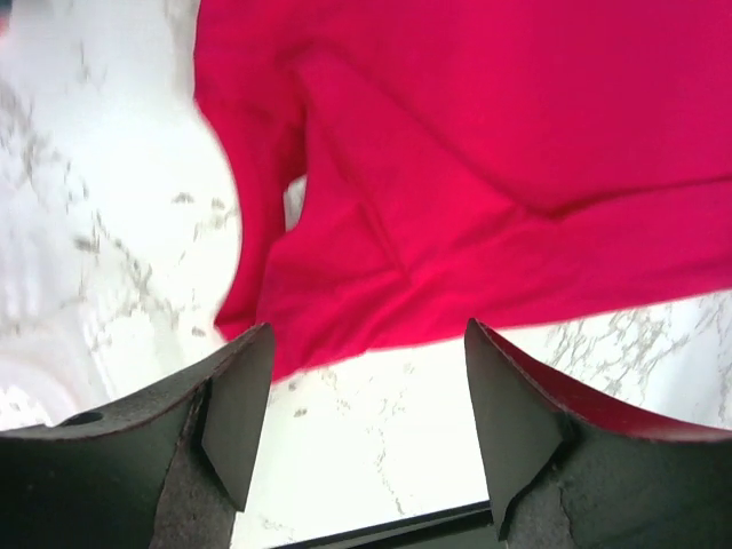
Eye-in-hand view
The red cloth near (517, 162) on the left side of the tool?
No.
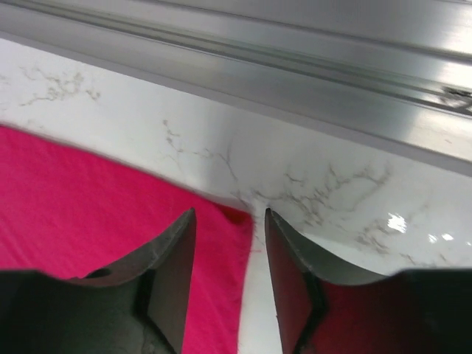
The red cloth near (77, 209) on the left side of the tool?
Yes.
